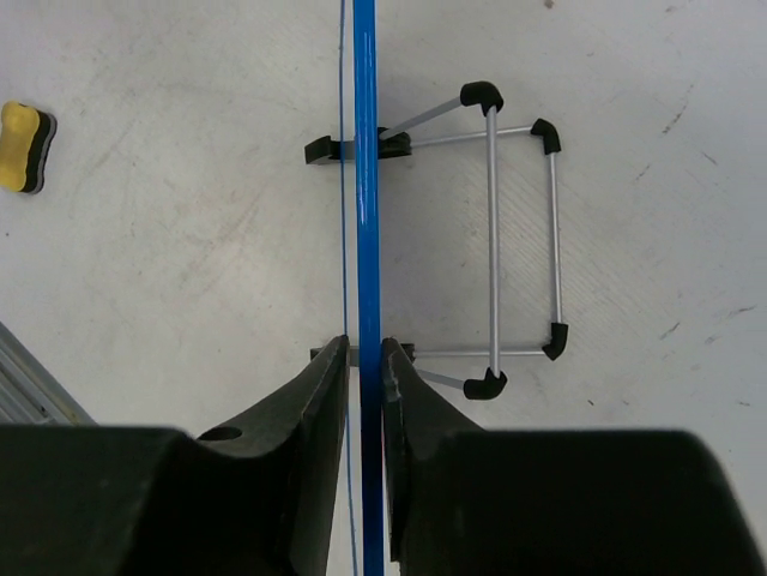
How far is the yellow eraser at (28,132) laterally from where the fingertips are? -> 29.3 cm to the left
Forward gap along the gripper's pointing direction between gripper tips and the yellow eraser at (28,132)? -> about 26.6 cm
